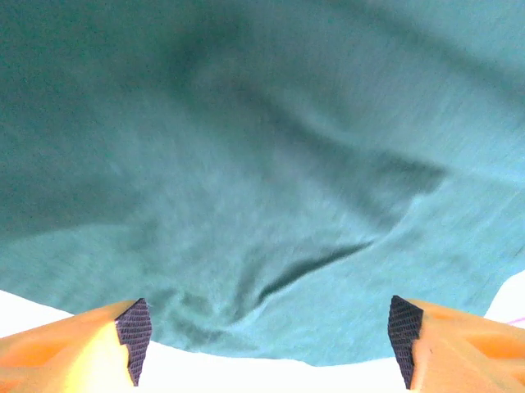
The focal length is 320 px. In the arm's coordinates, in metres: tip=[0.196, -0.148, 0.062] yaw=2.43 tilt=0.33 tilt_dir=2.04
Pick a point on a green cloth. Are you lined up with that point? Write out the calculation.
Green cloth: at (263, 168)
Spot straight below the gripper: (233, 225)
Offset right in the picture ≈ 0.013 m
Offset up in the picture ≈ 0.025 m
Picture right, in the arm's axes = (cos(yaw), sin(yaw)) = (cos(2.43), sin(2.43)) = (-0.757, 0.653)
Picture up, in the arm's axes = (-sin(yaw), cos(yaw)) = (-0.653, -0.757)
Move = offset right · picture right + offset up · picture up = 0.013 · (-0.757, 0.653) + 0.025 · (-0.653, -0.757) = (-0.026, -0.010) m
Target = tip + move = (0.196, -0.148) + (-0.026, -0.010) = (0.170, -0.158) m
Length of the move = √((-0.026)² + (-0.010)²) = 0.028 m
Lined up (within 0.02 m)? 0.028 ≥ 0.02, so no
